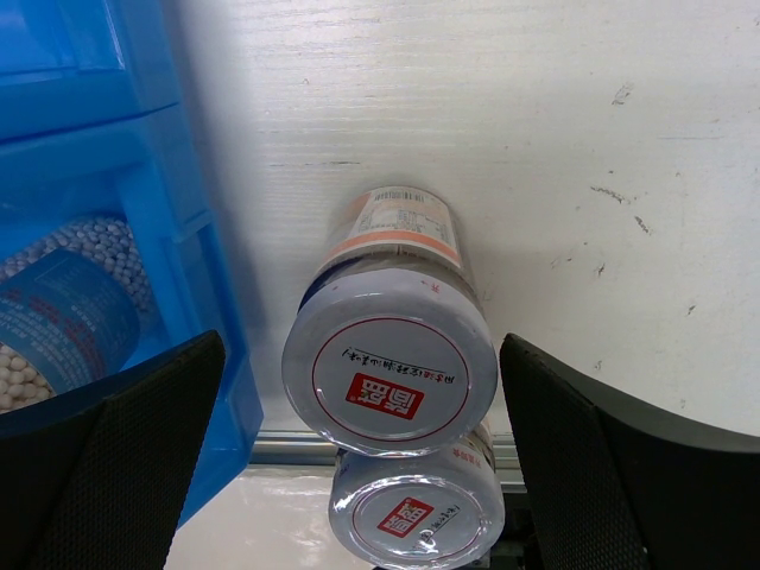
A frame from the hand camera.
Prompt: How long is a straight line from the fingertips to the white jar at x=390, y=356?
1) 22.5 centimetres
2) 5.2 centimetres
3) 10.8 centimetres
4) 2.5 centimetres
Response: 4)

